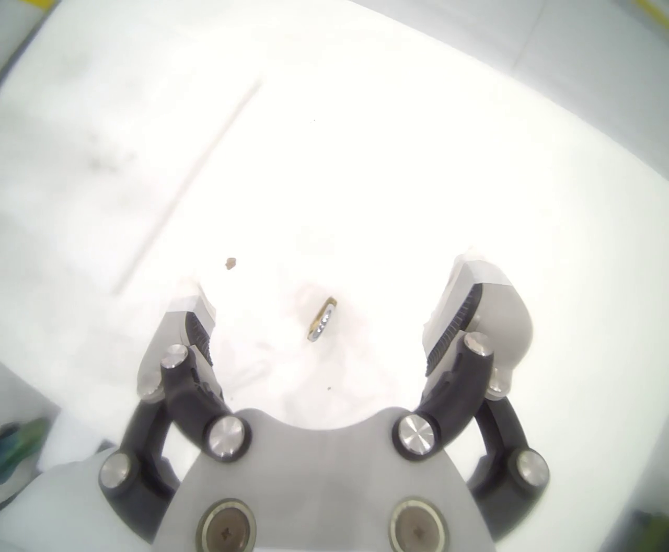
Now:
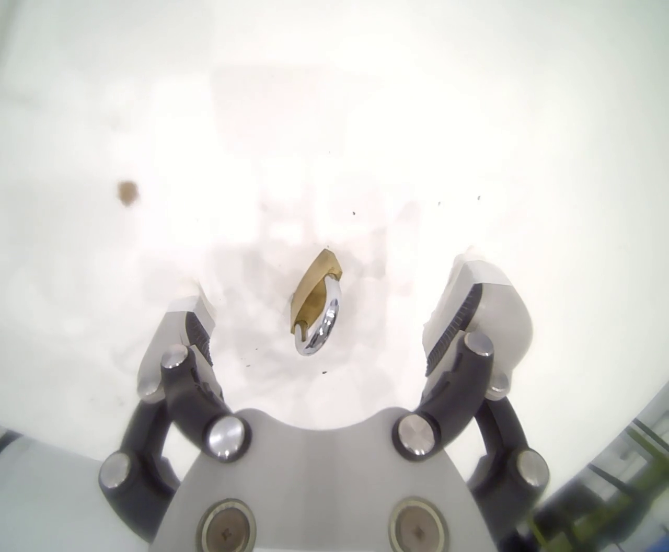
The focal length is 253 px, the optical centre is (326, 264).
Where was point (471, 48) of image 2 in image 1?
[401, 199]
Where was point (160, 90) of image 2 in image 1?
[256, 219]
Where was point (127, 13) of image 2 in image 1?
[247, 188]
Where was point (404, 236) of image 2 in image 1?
[376, 290]
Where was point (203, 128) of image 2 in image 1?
[273, 235]
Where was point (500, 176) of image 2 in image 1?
[429, 258]
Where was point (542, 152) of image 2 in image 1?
[452, 244]
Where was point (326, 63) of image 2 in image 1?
[331, 208]
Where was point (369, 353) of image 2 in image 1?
[360, 374]
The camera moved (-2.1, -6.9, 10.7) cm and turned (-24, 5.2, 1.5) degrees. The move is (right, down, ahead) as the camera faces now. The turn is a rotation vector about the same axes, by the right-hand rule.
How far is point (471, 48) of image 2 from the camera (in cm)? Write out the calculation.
Match in image 1: (401, 199)
Lens distortion: too large to triangulate
Estimated depth: about 12.5 cm
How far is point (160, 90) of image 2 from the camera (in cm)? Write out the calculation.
Match in image 1: (256, 219)
Lens distortion: too large to triangulate
Estimated depth: about 11.9 cm
